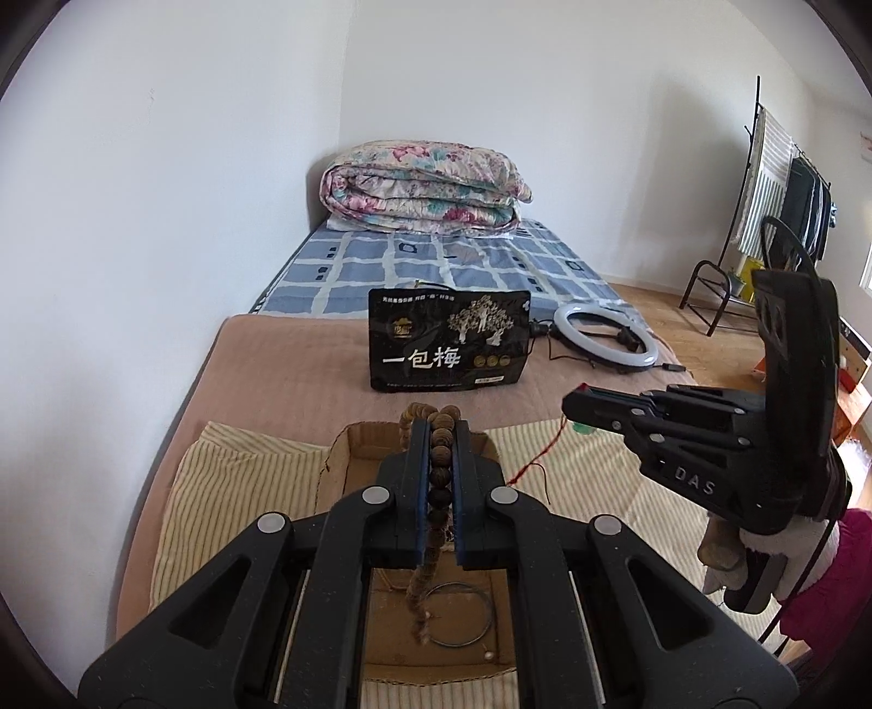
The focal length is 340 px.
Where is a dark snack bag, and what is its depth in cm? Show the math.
Location: (431, 338)
Endpoints: (369, 340), (528, 340)
Apparent span = 528 - 369 = 159 px
Actual span: about 23.2 cm
Distance from the camera = focal length * actual span / apparent span = 340 * 23.2 / 159 = 49.6 cm
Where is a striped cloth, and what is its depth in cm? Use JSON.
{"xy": [234, 476], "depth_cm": 31.9}
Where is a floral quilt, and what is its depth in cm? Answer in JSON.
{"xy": [382, 185], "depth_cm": 102.8}
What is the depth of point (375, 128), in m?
1.30
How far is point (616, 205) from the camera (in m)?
1.59
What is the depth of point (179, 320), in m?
0.39
